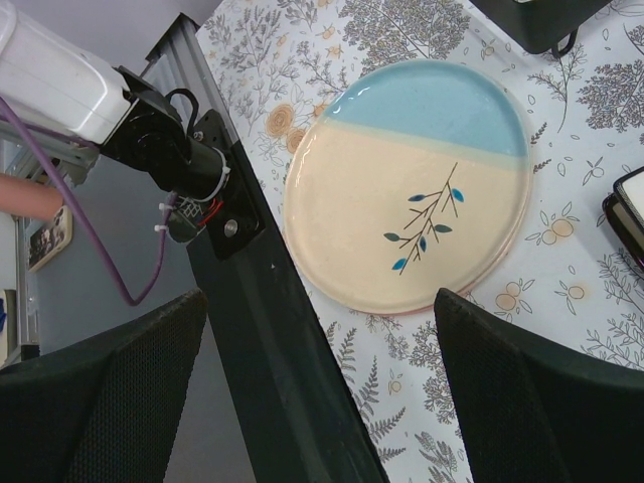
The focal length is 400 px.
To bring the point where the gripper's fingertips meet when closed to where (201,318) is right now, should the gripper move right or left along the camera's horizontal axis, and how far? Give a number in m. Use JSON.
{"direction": "left", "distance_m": 0.042}

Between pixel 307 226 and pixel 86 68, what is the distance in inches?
8.58

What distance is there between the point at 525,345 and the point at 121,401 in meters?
0.091

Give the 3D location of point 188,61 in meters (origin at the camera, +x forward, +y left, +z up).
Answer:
(0.568, 0.194, 0.267)

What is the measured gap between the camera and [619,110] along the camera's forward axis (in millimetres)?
254

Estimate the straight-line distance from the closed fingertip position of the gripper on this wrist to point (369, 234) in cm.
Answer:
17.7

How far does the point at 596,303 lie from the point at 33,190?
0.823 meters

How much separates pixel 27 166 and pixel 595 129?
0.953 m

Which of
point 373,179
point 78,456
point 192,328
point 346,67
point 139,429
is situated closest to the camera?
point 78,456

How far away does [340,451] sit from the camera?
313 mm

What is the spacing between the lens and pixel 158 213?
0.528m

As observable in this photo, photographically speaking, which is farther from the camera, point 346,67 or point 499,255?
point 346,67

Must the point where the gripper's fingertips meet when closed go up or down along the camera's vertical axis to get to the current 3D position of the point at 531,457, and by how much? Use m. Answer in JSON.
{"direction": "down", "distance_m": 0.023}

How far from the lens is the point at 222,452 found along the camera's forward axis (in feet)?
1.244

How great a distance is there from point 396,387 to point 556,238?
0.505 ft

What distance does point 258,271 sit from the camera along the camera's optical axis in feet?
1.327

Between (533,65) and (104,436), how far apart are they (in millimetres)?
340

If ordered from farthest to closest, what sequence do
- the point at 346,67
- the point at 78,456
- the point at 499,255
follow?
the point at 346,67 > the point at 499,255 > the point at 78,456

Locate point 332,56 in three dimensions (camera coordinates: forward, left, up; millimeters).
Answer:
(409, -11, 197)

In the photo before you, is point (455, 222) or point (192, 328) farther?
point (455, 222)

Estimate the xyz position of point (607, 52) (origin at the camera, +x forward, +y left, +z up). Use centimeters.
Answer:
(26.6, -19.4, 13.1)

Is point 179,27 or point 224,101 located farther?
point 179,27

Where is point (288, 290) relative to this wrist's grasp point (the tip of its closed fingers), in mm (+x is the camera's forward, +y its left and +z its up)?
(227, 31, -23)

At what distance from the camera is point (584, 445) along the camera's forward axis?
63 millimetres

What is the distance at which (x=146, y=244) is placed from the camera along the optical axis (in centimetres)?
52.8

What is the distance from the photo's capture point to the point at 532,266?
0.264m

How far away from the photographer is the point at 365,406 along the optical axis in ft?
1.011
